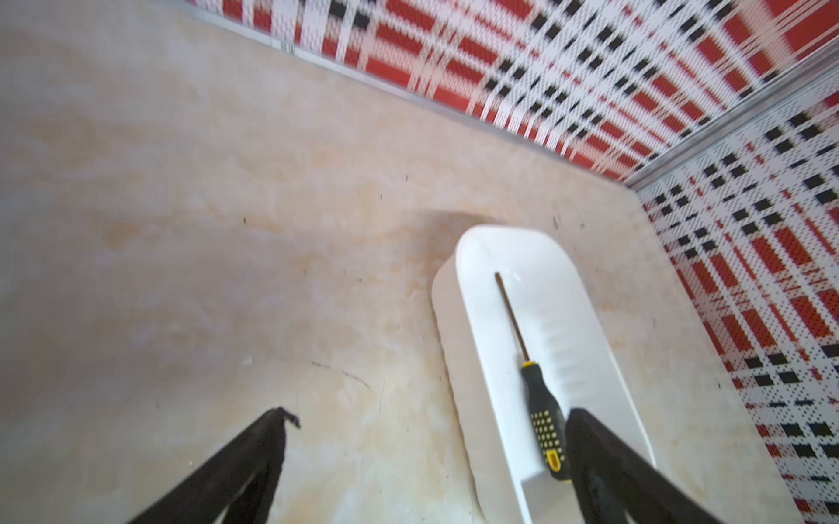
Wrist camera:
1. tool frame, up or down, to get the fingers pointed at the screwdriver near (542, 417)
down
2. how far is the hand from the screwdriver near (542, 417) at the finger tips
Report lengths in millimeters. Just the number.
223
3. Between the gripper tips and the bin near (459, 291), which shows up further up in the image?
the bin near (459, 291)
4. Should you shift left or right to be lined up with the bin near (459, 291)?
right
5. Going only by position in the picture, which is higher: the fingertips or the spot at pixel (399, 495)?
the fingertips
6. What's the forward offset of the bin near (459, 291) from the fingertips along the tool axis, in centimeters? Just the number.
13.6
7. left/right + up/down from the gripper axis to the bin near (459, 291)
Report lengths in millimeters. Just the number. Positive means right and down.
32, 38
